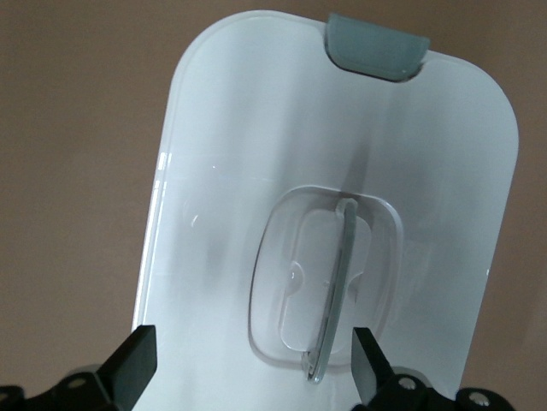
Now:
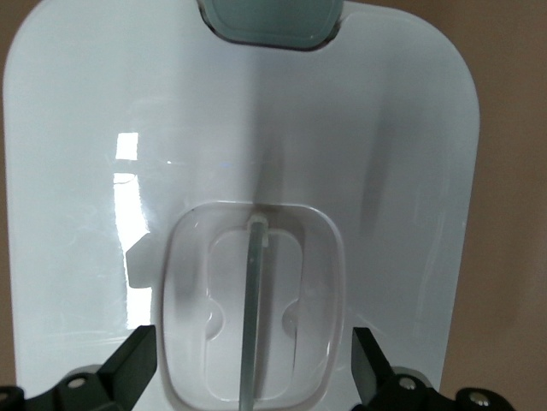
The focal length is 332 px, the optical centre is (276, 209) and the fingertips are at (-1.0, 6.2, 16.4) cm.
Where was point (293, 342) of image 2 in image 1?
[353, 309]
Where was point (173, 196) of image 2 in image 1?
[281, 178]
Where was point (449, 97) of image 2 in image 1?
[496, 130]
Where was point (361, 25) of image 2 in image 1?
[437, 68]
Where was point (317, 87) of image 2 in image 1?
[399, 110]
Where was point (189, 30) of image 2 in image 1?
[314, 57]
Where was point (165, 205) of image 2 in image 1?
[274, 185]
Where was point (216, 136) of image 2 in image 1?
[321, 137]
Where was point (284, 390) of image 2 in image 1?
[341, 348]
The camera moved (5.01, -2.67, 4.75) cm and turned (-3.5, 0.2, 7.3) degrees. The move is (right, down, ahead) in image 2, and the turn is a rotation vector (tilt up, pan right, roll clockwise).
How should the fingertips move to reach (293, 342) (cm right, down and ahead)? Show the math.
Match in image 1: (353, 309)
Lens distortion: small
With the camera's turn undone = (353, 309) rotated by (3.5, -0.2, -7.3) degrees = (361, 277)
Disparity in x = 361 - 293 = 68 px
Pixels from centre = 361 - 276 = 85 px
Depth = (focal length * move right - pixels from centre * move ahead) / disparity = (332 * 5.01 - 85 * 4.75) / 68 = (1663.32 - 403.75) / 68 = 1259.57 / 68 = 18.5 cm
Right of the camera = (x - centre x) * depth / focal length = (293 - 276) * 18.5 / 332 = 0.9 cm
Down from the camera = (y - centre y) * depth / focal length = (342 - 209) * 18.5 / 332 = 7.4 cm
Offset = (right, down, depth) - fingertips = (0.9, 7.4, 18.5) - (-1.0, 6.2, 16.4) = (1.9, 1.2, 2.1) cm
Would closing now pinch that exact spot? no
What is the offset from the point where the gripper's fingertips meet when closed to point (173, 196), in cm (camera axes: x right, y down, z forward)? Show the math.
Match in image 1: (281, 178)
Lens distortion: small
With the camera's turn undone = (281, 178) rotated by (3.5, -0.2, -7.3) degrees = (275, 157)
Disparity in x = 275 - 173 = 102 px
Pixels from centre = 275 - 276 = -1 px
Depth = (focal length * move right - pixels from centre * move ahead) / disparity = (332 * 5.01 - (-1) * 4.75) / 102 = (1663.32 - (-4.75)) / 102 = 1668.07 / 102 = 16.4 cm
Right of the camera = (x - centre x) * depth / focal length = (173 - 276) * 16.4 / 332 = -5.1 cm
Down from the camera = (y - centre y) * depth / focal length = (196 - 209) * 16.4 / 332 = -0.6 cm
Offset = (right, down, depth) - fingertips = (-5.1, -0.6, 16.4) - (-1.0, 6.2, 16.4) = (-4.1, -6.8, 0.0) cm
Would closing now pinch that exact spot? no
